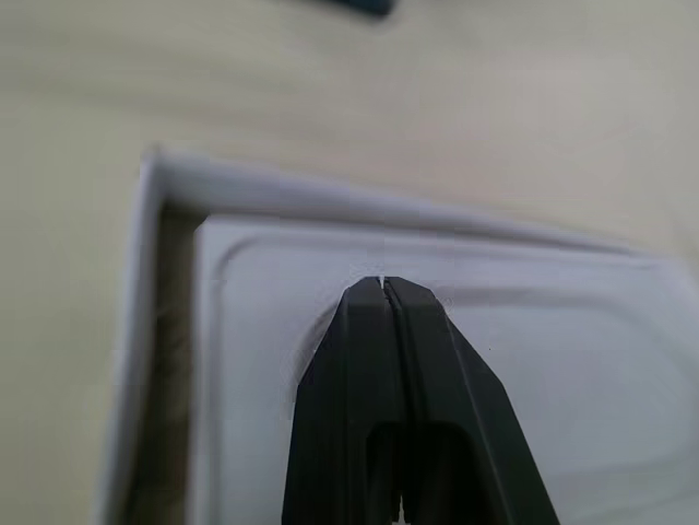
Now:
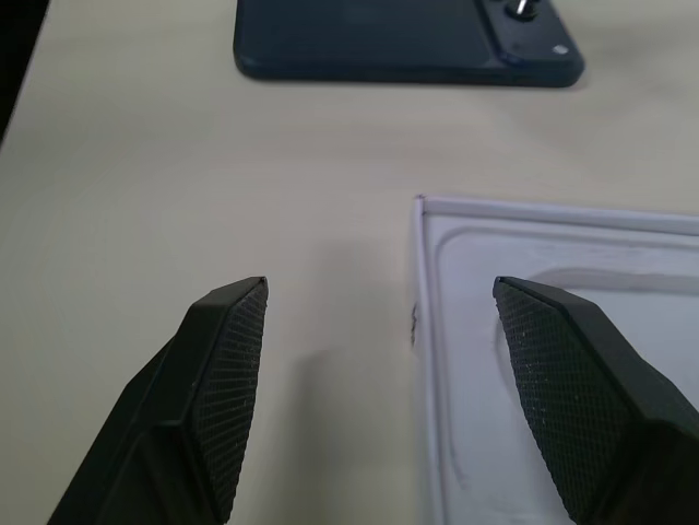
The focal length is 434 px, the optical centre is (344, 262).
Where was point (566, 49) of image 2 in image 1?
out of view
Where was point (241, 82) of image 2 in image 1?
out of view
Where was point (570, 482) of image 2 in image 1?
on the gripper
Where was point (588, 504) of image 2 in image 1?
on the gripper
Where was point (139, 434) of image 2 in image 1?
on the gripper
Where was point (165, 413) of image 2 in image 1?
on the gripper
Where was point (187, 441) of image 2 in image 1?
on the gripper
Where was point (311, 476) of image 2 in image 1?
out of view
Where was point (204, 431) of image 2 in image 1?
on the gripper
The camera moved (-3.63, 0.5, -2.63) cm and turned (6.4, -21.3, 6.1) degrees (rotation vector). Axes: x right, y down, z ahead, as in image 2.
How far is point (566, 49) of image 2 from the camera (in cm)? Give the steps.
Same point in image 1: out of view, so can't triangulate
Depth: about 20.4 cm
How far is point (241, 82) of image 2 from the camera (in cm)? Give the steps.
Same point in image 1: out of view, so can't triangulate
Depth: about 19.9 cm
